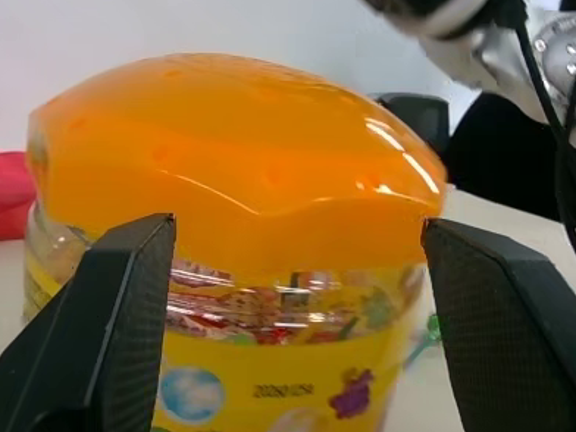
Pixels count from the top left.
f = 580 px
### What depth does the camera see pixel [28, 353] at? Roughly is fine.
6 cm

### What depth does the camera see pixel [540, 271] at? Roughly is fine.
8 cm

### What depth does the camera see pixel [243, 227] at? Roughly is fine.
15 cm

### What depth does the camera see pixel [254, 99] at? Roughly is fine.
18 cm

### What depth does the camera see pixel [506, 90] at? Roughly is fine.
33 cm

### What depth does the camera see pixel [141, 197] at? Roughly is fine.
15 cm

